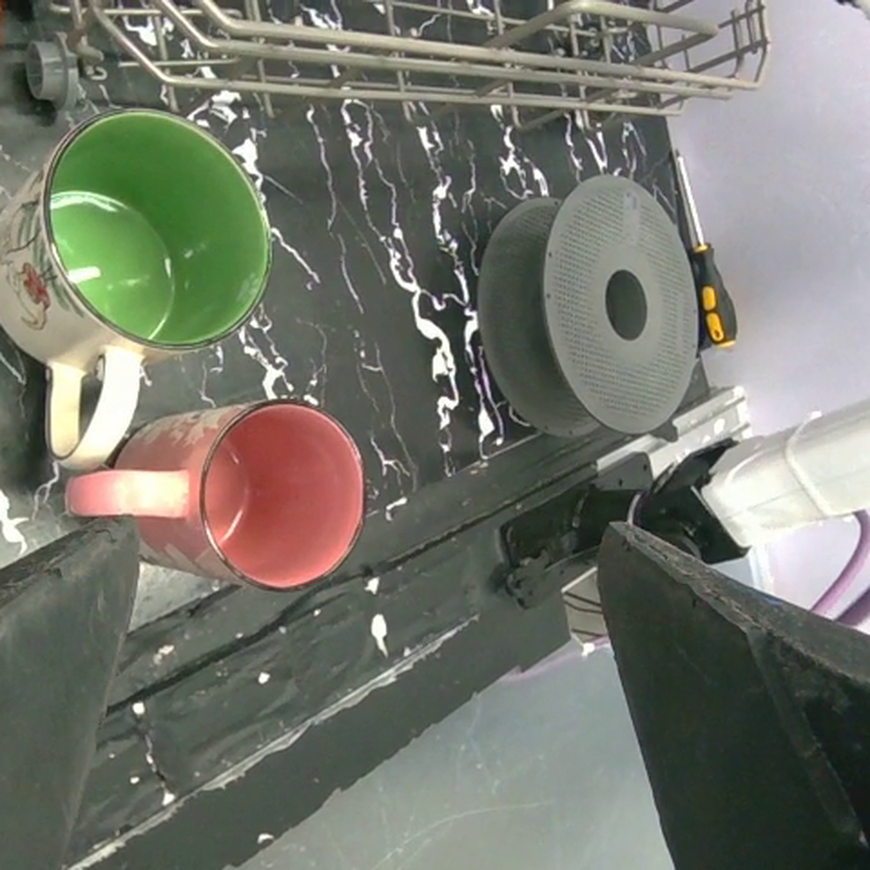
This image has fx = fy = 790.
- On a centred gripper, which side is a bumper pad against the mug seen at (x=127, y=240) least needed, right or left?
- right
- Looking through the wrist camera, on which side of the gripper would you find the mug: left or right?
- left
